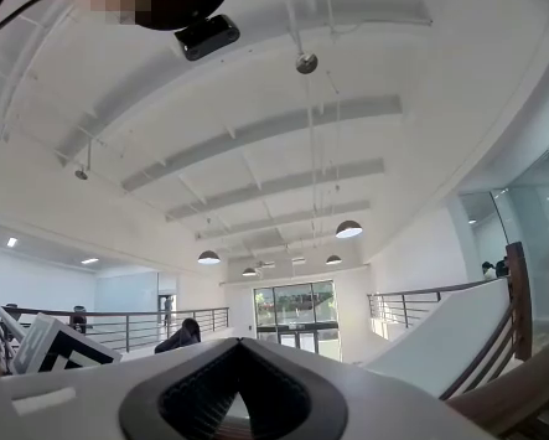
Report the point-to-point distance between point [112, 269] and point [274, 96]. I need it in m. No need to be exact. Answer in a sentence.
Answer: Measured point to point, point [112, 269] and point [274, 96] are 5.4 m apart.
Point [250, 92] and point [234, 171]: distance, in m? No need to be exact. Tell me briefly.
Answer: From point [250, 92] to point [234, 171] it is 1.3 m.
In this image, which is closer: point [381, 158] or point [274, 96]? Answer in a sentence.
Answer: Looking at point [381, 158] and point [274, 96], the camera sits closer to point [274, 96].
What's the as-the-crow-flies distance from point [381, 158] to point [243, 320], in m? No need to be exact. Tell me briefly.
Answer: The Euclidean distance from point [381, 158] to point [243, 320] measures 5.5 m.
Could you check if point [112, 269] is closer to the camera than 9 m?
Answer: Yes.
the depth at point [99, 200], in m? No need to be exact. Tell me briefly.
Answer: Point [99, 200] lies at roughly 2.2 m from the camera.
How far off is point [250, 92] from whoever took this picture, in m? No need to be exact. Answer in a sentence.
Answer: As far as I can tell, point [250, 92] is 1.8 m from the camera.
